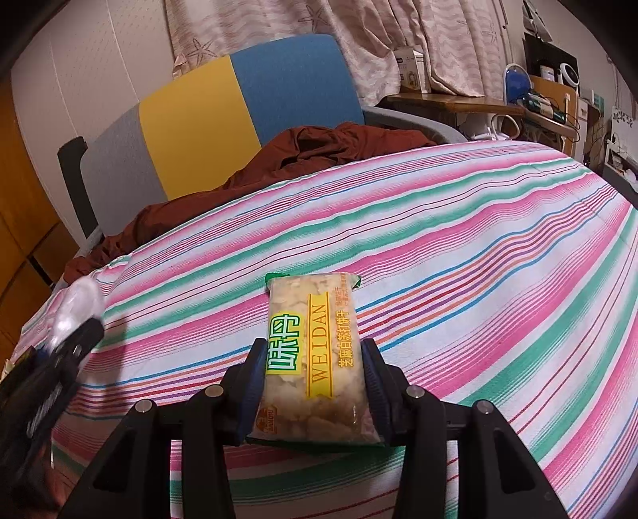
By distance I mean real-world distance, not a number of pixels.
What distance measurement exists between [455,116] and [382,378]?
84.8 centimetres

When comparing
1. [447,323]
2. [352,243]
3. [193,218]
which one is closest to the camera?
[447,323]

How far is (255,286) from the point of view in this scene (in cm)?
18.3

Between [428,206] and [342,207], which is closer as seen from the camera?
[428,206]

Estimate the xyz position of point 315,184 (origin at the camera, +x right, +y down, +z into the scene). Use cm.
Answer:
(0.2, -11.5, 28.4)

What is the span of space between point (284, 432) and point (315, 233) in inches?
6.33

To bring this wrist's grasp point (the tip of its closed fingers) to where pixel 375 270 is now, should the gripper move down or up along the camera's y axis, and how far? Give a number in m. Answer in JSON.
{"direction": "up", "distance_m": 0.042}

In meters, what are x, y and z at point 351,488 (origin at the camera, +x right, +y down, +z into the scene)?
(0.017, 0.092, 0.077)

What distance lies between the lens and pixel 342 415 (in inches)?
3.65

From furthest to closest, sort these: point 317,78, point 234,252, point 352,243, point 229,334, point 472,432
point 317,78 → point 234,252 → point 352,243 → point 229,334 → point 472,432

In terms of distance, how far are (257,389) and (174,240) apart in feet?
0.87

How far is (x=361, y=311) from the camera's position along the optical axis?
14.6 cm

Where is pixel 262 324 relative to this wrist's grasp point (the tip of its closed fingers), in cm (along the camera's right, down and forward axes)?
(-3.4, -0.6, 2.6)

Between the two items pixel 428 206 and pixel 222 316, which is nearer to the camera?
pixel 222 316

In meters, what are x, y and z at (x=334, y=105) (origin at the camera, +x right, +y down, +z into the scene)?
(0.073, -0.589, 0.681)

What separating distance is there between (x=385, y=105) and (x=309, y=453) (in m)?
1.11

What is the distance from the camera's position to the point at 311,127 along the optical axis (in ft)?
1.47

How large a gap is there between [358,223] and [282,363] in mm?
143

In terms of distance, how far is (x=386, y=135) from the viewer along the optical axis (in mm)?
445

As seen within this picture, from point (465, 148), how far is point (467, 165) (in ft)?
0.27

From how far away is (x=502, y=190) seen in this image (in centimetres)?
19.8

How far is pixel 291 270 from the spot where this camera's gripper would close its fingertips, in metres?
0.07

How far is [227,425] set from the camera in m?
0.07

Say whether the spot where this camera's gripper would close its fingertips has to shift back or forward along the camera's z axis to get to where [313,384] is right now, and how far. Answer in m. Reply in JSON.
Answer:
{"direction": "back", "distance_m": 0.027}

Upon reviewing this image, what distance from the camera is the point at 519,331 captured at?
103 millimetres

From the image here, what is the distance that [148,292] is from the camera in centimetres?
21.6

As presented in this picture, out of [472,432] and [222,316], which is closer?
[472,432]
